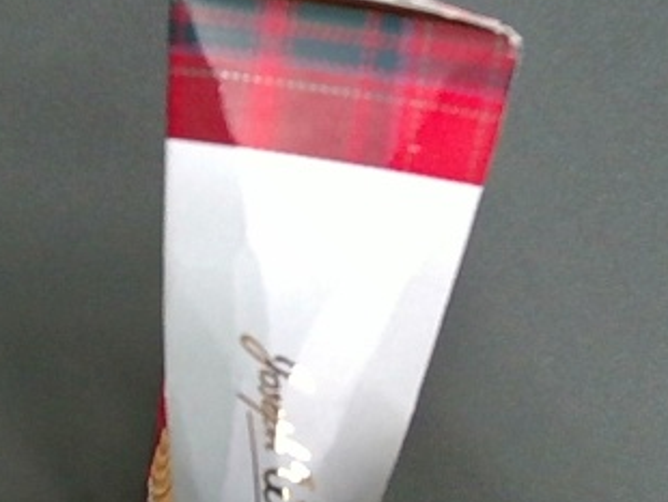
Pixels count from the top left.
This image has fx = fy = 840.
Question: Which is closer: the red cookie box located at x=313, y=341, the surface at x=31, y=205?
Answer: red cookie box located at x=313, y=341

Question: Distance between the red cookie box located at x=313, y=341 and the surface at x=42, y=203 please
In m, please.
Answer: 0.126

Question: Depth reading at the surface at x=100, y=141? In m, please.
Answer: 0.193

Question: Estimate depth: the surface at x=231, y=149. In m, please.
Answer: 0.087

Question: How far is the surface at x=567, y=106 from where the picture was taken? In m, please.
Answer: 0.197

